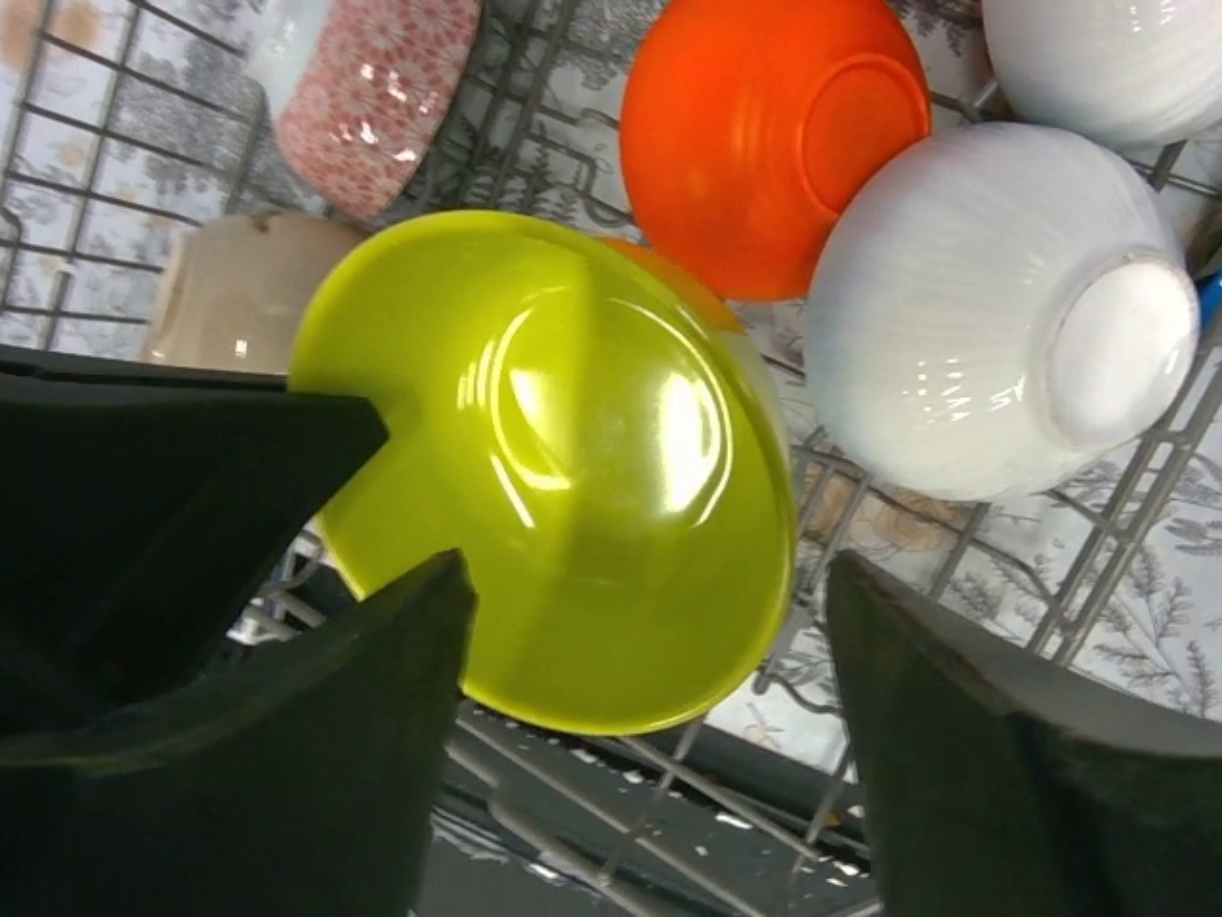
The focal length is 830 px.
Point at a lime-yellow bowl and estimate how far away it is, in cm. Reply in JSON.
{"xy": [583, 463], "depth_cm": 20.5}
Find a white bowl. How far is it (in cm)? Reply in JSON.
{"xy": [1003, 306], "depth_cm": 21.2}
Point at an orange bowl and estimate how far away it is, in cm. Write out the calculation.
Location: (779, 86)
Edges: (621, 149), (902, 149)
Size in the image = 902 − 621 = 281 px
Physical size ≈ 8.7 cm
Depth = focal length × physical size / size in the image = 830 × 8.7 / 281 = 25.7 cm
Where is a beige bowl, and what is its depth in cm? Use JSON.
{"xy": [251, 262], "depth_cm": 30.8}
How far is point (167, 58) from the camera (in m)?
0.428
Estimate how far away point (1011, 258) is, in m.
0.211
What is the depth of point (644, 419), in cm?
19.4
